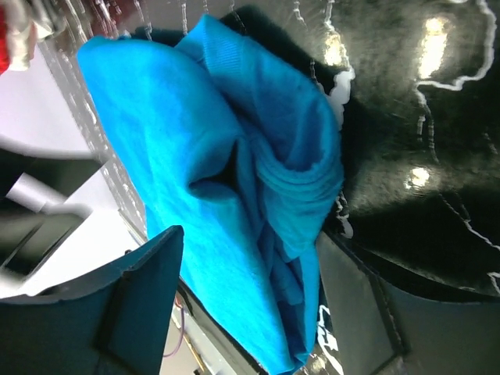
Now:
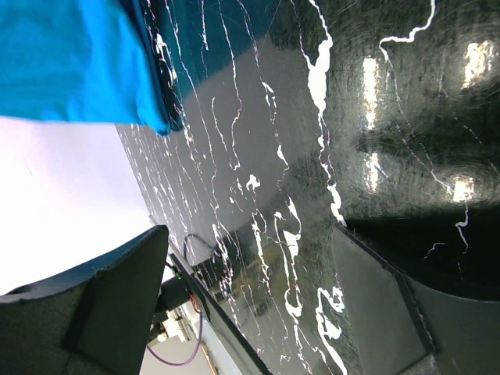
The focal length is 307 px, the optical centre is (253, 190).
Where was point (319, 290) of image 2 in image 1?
[322, 307]
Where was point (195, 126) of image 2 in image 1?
hidden
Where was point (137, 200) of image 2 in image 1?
[105, 195]
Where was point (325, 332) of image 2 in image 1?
[326, 343]
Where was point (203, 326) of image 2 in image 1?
[185, 318]
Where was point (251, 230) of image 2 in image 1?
hidden
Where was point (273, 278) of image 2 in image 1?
hidden
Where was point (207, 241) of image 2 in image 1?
hidden
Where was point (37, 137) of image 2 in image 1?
out of view
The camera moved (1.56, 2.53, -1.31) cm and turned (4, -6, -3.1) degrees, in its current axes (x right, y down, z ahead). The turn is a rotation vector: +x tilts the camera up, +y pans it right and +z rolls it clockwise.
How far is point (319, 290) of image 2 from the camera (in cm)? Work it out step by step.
In image 1: (322, 307)
Lens distortion: small
With the camera's turn undone = (322, 307) rotated by (-4, 6, 3.1) degrees = (352, 341)
Shift in y = 341 - 290 = 51 px
Pixels from centre = 341 - 190 = 151 px
Depth = (focal length × move down - pixels from centre × move ahead) / shift = (307 × 2.53 - 151 × (-1.31)) / 51 = (776.71 - (-197.81)) / 51 = 974.52 / 51 = 19.1 cm
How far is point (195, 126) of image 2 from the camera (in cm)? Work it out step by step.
In image 1: hidden, so can't triangulate
Depth by eye ≈ 26.5 cm
